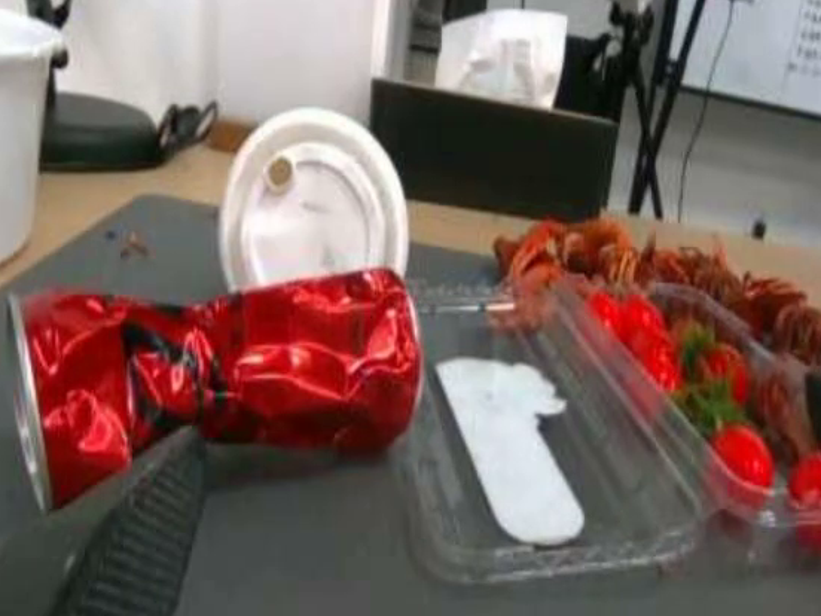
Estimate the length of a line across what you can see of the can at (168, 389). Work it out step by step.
Real size ≈ 12.9 cm
Edge pixels: (17, 405), (421, 365)
Apparent size = √((421 - 17)² + (405 - 365)²) = 406 px
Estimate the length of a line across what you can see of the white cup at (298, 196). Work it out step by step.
Real size ≈ 8.1 cm
Edge pixels: (221, 203), (400, 187)
Apparent size = √((400 - 221)² + (203 - 187)²) = 180 px
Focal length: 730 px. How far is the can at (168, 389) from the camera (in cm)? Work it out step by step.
Distance = focal length × real size / apparent size = 730 × 12.9 / 406 = 23.2 cm
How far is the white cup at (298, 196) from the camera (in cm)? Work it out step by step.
Distance = focal length × real size / apparent size = 730 × 8.1 / 180 = 32.9 cm
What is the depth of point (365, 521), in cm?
24.9
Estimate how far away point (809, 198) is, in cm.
275.4
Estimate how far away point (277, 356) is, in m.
0.245
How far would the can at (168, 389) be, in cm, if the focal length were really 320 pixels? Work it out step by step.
Distance = focal length × real size / apparent size = 320 × 12.9 / 406 = 10.2 cm
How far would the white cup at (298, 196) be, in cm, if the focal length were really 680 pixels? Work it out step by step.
Distance = focal length × real size / apparent size = 680 × 8.1 / 180 = 30.6 cm
